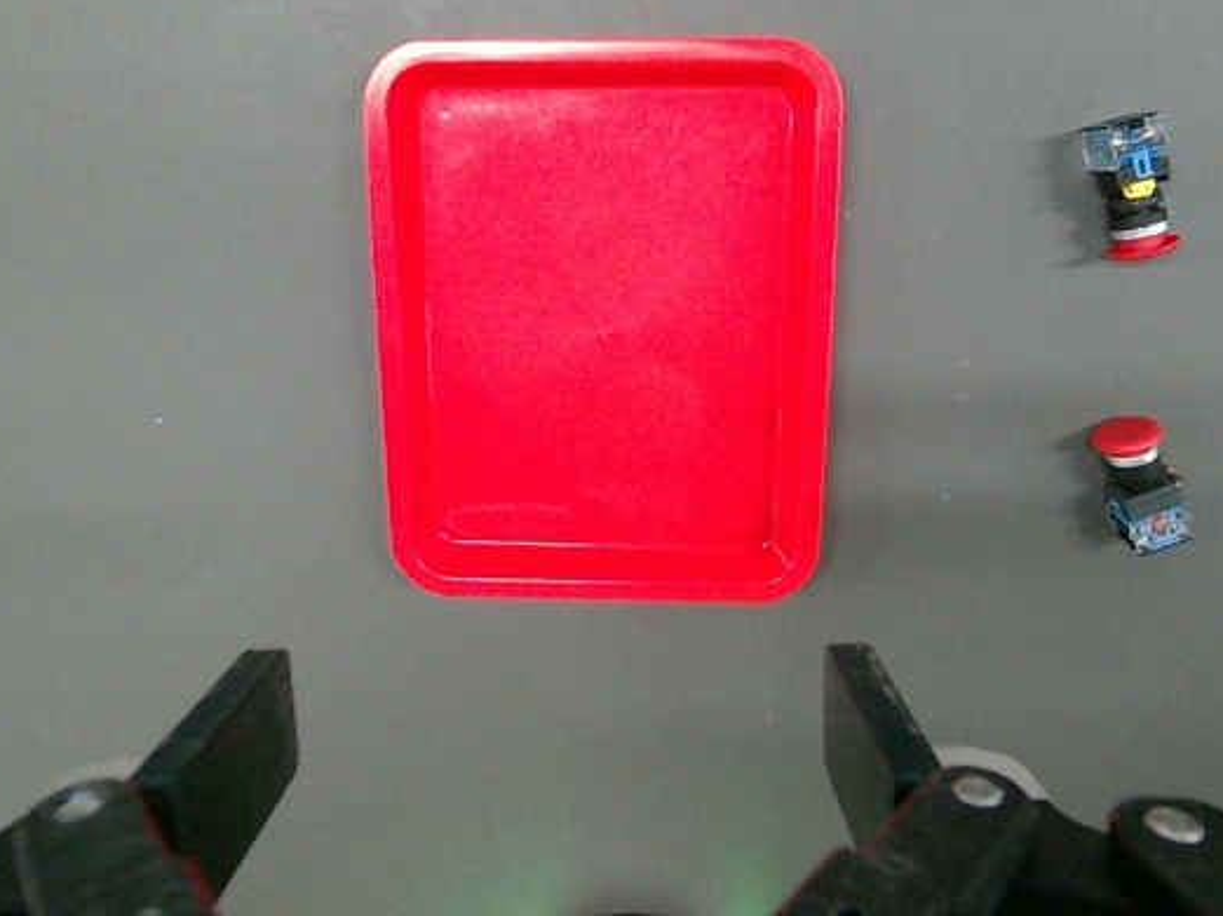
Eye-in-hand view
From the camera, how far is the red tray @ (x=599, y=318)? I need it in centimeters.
55.2 cm
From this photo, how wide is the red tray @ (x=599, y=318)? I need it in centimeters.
26.8 cm
